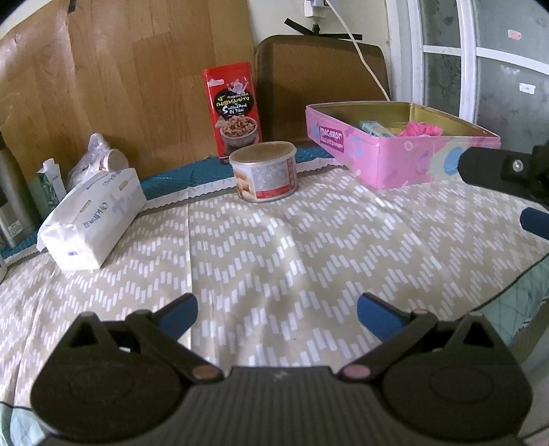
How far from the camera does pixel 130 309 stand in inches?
7.56

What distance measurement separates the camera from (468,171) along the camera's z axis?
0.311ft

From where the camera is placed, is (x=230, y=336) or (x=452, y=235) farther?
(x=452, y=235)

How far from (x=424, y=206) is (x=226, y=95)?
36.7 cm

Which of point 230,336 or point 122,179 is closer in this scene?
point 230,336

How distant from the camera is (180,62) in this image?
426mm

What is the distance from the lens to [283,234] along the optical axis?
0.252m

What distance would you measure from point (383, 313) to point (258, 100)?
54.9 centimetres

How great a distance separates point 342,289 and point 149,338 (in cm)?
15.4

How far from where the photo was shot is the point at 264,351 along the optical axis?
157 millimetres

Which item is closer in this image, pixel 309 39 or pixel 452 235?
pixel 452 235

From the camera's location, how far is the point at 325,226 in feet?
0.850

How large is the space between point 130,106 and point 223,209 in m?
0.387

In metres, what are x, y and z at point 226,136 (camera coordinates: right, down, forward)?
(-0.100, -0.182, 0.438)

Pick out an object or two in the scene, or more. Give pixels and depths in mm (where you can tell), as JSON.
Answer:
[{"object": "round can", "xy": [263, 176], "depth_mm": 294}, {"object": "small carton", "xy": [48, 192]}, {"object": "red snack box", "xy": [233, 109], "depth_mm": 416}, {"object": "white soft tissue pack", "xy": [93, 219], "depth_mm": 229}, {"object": "bagged cup", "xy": [103, 157], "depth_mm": 411}, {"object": "pink macaron tin", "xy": [388, 164], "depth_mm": 292}]

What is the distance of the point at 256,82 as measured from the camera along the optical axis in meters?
0.504

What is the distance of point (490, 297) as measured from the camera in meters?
0.159

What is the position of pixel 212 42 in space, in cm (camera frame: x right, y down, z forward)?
(-14.8, -41.7, 42.2)
